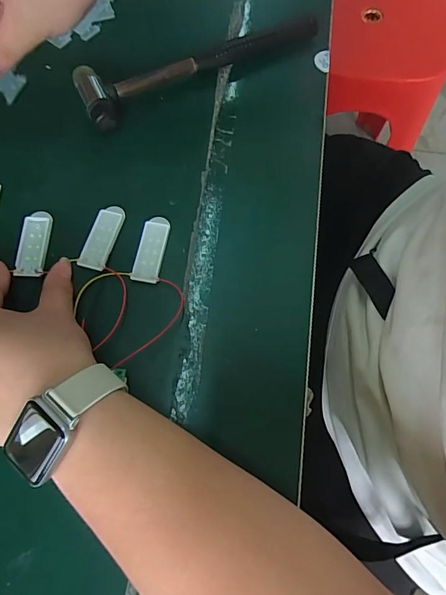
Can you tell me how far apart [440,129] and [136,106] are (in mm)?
1326

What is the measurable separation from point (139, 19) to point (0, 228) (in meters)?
0.261

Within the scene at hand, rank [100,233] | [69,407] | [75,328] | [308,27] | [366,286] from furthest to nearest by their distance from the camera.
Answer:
[308,27] → [366,286] → [100,233] → [75,328] → [69,407]

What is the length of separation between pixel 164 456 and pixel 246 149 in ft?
0.873

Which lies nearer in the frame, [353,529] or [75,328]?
[75,328]

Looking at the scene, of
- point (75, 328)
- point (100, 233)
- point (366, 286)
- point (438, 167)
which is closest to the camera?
point (75, 328)

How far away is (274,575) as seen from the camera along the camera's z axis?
7.31 inches

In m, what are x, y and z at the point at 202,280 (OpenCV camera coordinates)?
(-0.016, -0.013, 0.307)

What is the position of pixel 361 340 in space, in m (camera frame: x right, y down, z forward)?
(0.118, 0.037, 0.330)

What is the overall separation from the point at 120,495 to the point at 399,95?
0.832 meters

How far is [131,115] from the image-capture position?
0.352 m

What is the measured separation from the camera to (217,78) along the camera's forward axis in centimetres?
36.9

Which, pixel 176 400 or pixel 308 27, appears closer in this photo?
pixel 176 400

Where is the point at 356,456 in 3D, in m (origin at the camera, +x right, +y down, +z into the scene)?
(0.121, 0.144, 0.352)

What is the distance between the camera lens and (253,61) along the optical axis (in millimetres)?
373

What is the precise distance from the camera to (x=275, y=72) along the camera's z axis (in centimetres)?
38.1

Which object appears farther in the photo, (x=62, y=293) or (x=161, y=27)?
(x=161, y=27)

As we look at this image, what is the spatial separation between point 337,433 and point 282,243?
18.8 cm

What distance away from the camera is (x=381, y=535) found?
347mm

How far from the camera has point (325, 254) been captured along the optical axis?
422 mm

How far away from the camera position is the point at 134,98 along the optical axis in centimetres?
35.3

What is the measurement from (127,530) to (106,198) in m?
0.243

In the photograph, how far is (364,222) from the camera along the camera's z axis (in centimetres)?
43.2
